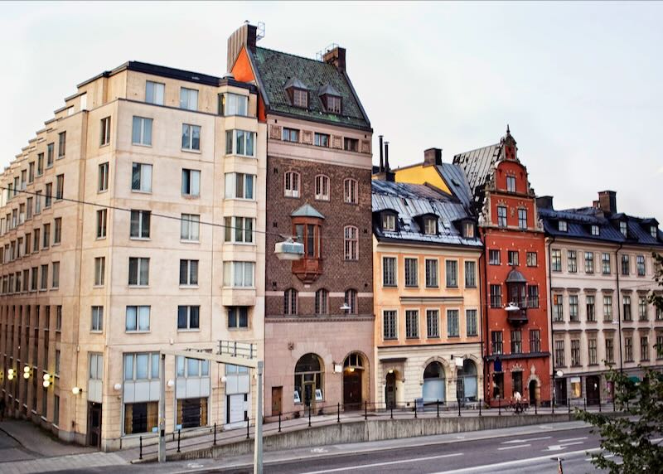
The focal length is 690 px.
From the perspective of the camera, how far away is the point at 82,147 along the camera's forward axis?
4031 cm

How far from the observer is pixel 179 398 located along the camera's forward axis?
38625mm

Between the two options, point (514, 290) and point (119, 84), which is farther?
point (514, 290)

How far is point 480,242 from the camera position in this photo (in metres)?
52.6

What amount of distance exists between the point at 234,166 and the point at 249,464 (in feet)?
57.4

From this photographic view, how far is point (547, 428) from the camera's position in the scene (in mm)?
44875

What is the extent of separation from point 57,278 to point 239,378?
511 inches

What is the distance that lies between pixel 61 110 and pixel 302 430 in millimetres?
25098

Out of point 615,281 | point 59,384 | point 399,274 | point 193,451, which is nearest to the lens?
point 193,451

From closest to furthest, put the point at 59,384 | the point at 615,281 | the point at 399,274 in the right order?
the point at 59,384 < the point at 399,274 < the point at 615,281

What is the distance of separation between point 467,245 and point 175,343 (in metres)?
23.4

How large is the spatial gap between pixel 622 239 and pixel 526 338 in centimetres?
1651

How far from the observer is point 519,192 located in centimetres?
5534

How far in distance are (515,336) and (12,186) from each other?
4298cm

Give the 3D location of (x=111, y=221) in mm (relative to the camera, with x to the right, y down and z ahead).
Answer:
(-11966, -834, 37438)

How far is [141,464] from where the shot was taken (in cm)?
3244

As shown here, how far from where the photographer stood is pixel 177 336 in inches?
1539

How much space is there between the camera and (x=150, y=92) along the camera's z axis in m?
39.6

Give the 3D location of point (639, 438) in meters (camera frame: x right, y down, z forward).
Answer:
(7.20, 4.72, 16.09)

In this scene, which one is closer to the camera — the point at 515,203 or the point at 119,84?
the point at 119,84

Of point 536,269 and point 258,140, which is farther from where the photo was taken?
point 536,269

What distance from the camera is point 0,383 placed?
57062 mm

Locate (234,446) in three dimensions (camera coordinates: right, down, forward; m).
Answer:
(-4.88, 10.49, 34.50)
